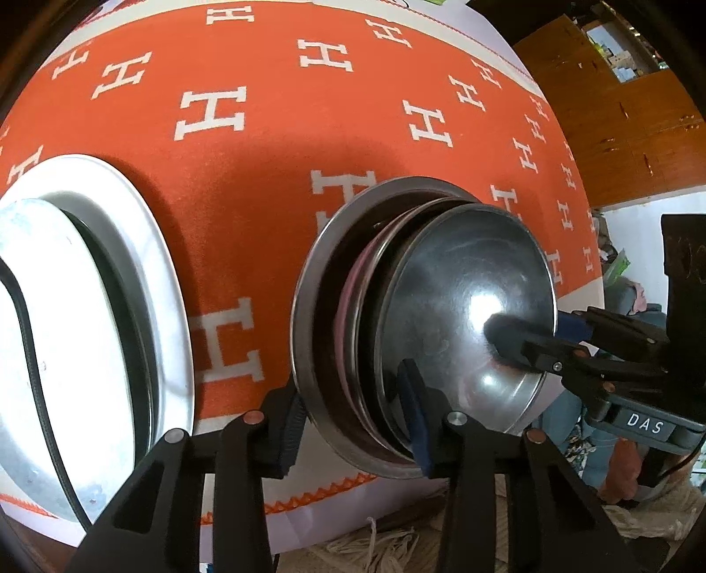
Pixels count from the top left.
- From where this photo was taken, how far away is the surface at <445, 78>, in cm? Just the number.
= 21.1
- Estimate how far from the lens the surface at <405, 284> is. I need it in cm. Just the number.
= 11.1
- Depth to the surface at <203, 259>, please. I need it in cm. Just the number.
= 12.4
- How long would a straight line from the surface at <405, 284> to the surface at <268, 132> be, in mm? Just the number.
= 124
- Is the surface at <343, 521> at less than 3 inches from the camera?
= no
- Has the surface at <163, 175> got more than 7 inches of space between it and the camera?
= no
